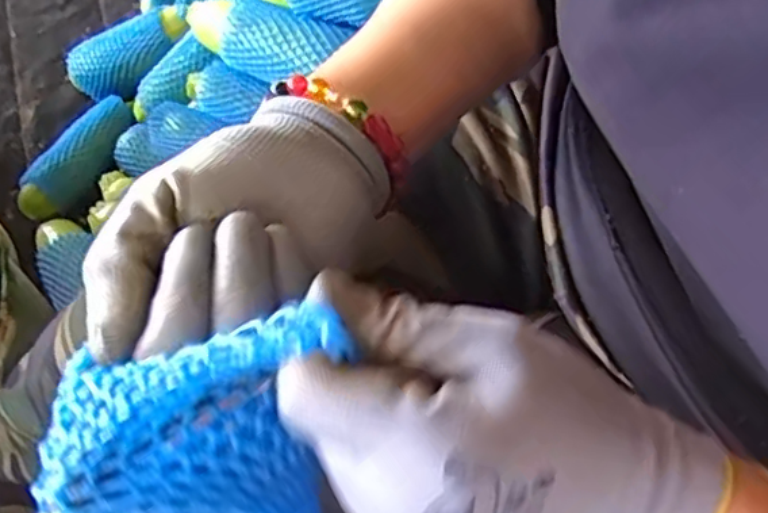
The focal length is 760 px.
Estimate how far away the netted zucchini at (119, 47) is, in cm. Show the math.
Edge pixels: (71, 83), (187, 27)
Physical size ≈ 16.7 cm
Size in the image = sqrt((187 - 71)^2 + (83 - 27)^2) = 129 px
Distance = focal length * physical size / size in the image = 760 * 16.7 / 129 = 98.4 cm
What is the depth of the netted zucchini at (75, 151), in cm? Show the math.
Edge pixels: (128, 104), (26, 217)
Physical size ≈ 19.0 cm
Size in the image = sqrt((128 - 26)^2 + (217 - 104)^2) = 152 px
Distance = focal length * physical size / size in the image = 760 * 19.0 / 152 = 95.0 cm
